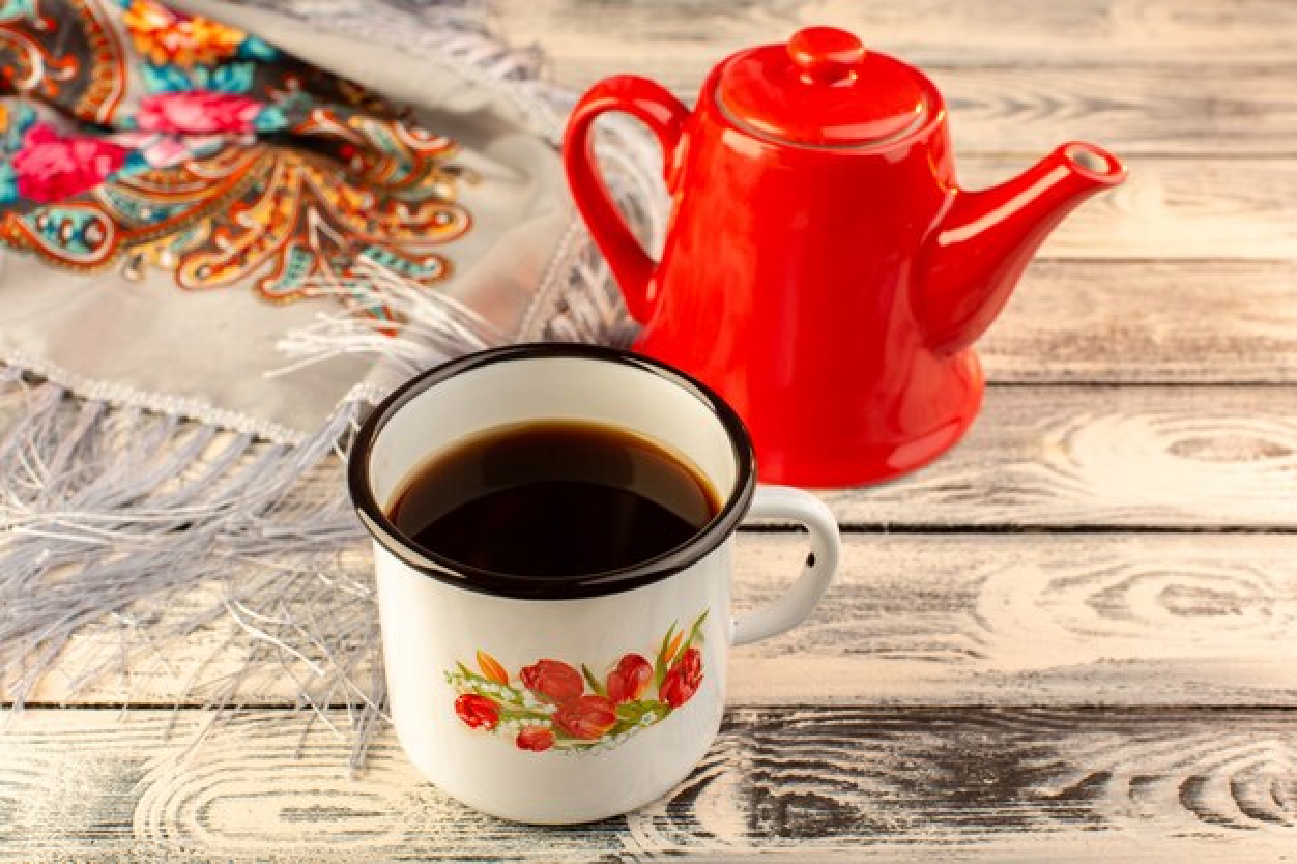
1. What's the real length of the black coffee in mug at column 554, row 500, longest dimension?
3.4 inches
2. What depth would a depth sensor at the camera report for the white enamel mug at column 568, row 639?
24.4 inches
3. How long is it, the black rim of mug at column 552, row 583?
3.9 inches
